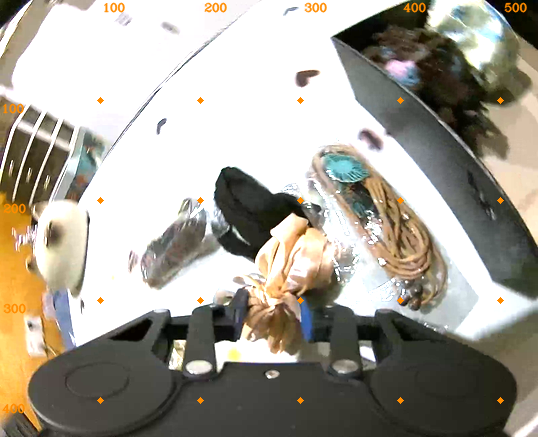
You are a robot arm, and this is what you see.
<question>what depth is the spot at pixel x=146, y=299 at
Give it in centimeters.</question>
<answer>25.3cm</answer>
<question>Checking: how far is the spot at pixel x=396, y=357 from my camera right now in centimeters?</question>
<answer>5.5cm</answer>
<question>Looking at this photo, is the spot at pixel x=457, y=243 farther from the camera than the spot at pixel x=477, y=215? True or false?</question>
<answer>True</answer>
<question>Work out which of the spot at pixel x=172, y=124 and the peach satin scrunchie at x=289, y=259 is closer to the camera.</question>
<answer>The peach satin scrunchie at x=289, y=259</answer>
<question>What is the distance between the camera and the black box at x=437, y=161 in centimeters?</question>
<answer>11.3cm</answer>
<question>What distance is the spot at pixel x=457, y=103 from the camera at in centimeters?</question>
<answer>9.7cm</answer>
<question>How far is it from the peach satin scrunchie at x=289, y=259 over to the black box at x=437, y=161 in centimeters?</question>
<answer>9.9cm</answer>
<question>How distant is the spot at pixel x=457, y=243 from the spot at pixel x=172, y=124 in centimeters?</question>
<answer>34.7cm</answer>
